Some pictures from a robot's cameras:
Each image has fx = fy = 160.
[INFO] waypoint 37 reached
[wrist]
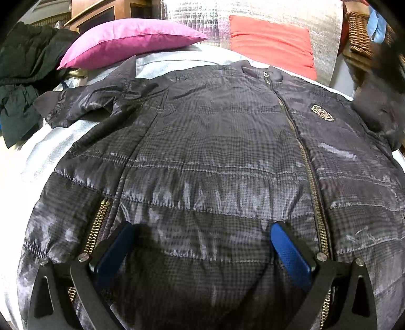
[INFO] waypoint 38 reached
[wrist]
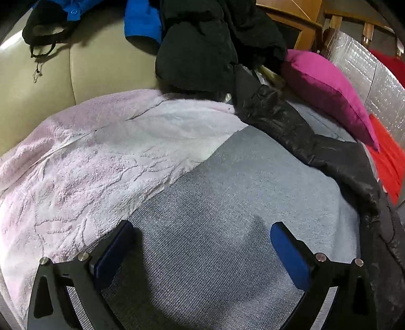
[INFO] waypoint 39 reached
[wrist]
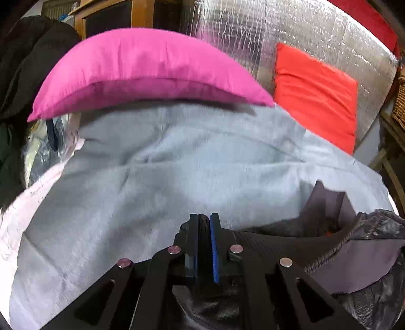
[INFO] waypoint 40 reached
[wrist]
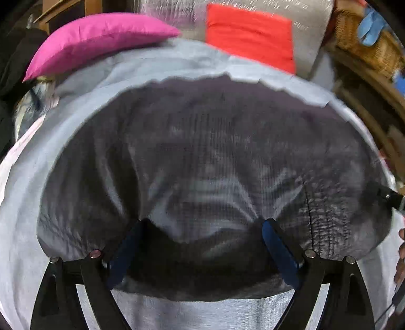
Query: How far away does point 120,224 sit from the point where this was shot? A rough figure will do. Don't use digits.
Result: ten centimetres
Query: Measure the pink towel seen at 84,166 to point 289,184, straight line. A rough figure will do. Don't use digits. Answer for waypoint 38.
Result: twenty-three centimetres
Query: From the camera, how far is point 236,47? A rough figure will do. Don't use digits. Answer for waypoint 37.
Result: fifty-seven centimetres
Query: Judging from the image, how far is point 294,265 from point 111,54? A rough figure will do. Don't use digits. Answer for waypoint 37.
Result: forty-eight centimetres
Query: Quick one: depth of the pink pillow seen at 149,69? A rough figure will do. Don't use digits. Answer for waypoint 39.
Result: sixteen centimetres
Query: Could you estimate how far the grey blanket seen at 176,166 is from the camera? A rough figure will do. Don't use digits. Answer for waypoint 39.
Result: twenty-four centimetres
